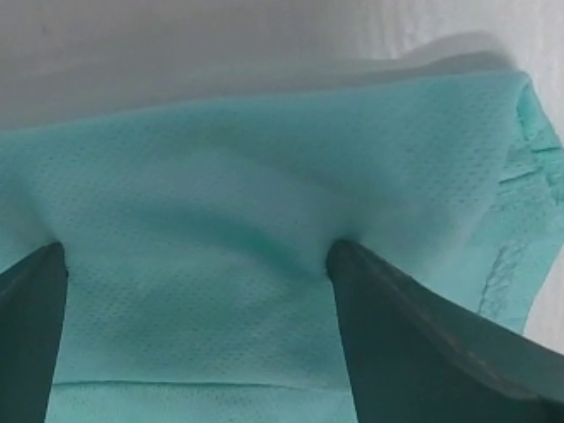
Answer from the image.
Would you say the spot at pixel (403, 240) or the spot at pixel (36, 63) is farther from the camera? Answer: The spot at pixel (403, 240) is farther.
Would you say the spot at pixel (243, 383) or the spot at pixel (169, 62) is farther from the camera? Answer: The spot at pixel (243, 383) is farther.
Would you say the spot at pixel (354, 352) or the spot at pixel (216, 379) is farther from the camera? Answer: The spot at pixel (216, 379) is farther.
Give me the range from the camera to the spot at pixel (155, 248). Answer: That's 143 millimeters.
